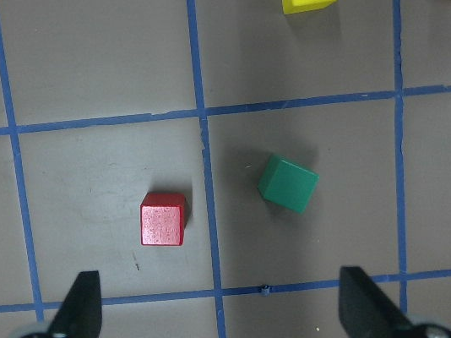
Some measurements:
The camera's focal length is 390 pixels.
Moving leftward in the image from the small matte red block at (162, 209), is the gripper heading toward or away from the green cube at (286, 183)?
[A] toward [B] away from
[B]
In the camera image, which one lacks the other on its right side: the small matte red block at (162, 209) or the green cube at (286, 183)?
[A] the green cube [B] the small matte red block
[A]
